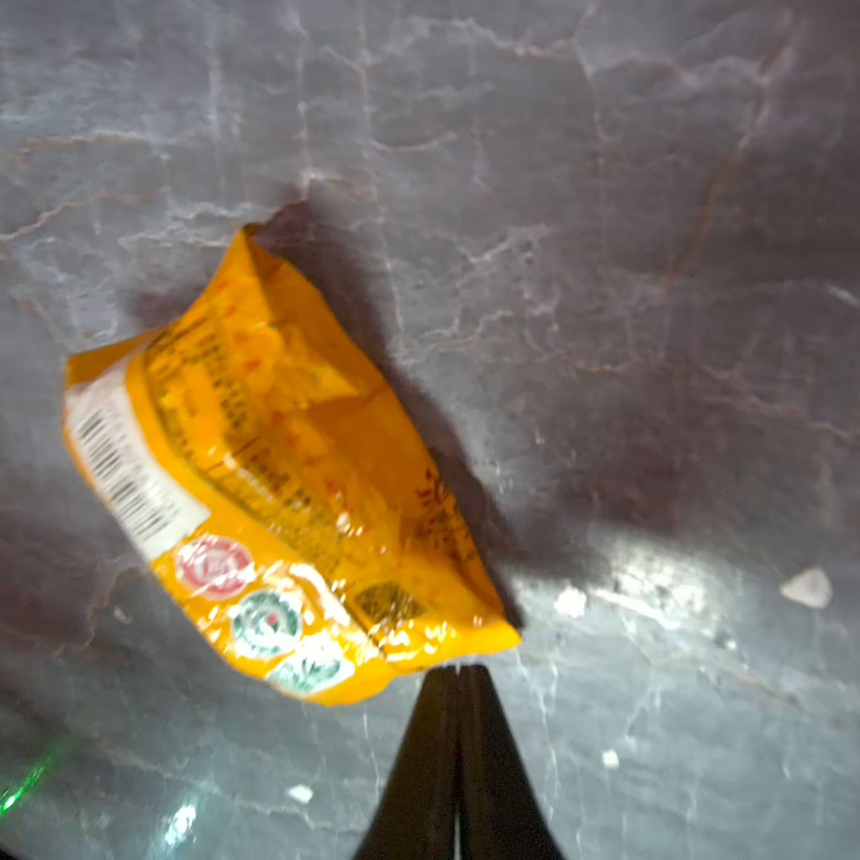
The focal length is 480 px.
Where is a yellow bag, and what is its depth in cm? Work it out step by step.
Position in the image: (246, 446)
Opposite edges: (163, 329), (410, 671)
Size in pixels = sqrt((410 - 163)^2 + (671 - 329)^2) = 422 px
True size ≈ 8.5 cm
Depth = focal length * true size / size in pixels = 480 * 8.5 / 422 = 9.7 cm
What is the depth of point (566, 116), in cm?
9.0
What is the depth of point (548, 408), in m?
0.105
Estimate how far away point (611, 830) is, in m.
0.131
